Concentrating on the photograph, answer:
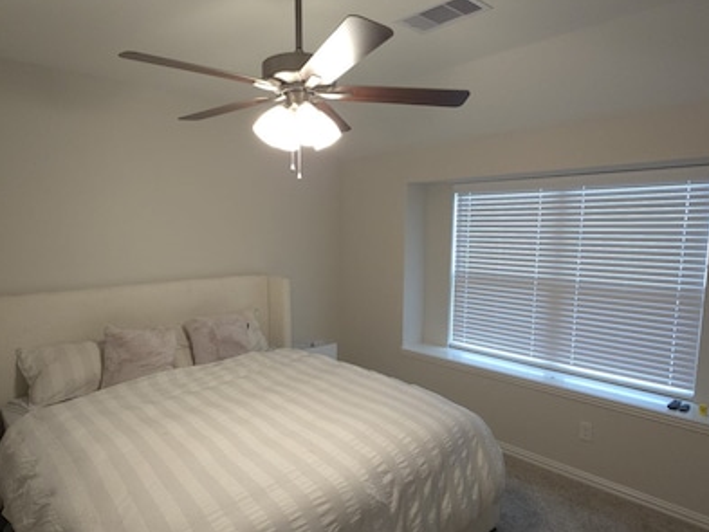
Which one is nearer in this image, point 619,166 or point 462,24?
point 462,24

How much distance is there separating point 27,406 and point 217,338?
1098mm

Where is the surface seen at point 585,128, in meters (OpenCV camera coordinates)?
(1.32, -0.78, 2.92)

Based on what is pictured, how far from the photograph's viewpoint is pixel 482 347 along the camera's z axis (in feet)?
12.5

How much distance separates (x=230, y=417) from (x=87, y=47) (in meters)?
2.00

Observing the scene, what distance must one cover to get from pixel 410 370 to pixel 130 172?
2.55m

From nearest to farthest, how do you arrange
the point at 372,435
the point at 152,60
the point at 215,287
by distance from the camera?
the point at 152,60
the point at 372,435
the point at 215,287

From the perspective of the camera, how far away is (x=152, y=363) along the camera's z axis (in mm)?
2706

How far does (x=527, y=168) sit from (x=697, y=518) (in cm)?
215

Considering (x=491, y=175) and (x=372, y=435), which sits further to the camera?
(x=491, y=175)

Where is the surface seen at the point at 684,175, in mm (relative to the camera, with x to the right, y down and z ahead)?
(1791, -481, 2771)

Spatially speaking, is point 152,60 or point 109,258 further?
point 109,258

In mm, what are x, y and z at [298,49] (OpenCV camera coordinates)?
(-206, -758, 1722)

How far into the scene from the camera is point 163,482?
5.07 feet

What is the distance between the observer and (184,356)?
2.97 m

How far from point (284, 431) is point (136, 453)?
582 mm

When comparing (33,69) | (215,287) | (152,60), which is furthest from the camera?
(215,287)

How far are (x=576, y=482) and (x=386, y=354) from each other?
1653 mm

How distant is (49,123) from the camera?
8.85 feet

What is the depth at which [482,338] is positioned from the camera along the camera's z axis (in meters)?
3.81

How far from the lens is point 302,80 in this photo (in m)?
1.60

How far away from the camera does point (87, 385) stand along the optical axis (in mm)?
2496

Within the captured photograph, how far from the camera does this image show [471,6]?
2.07 meters
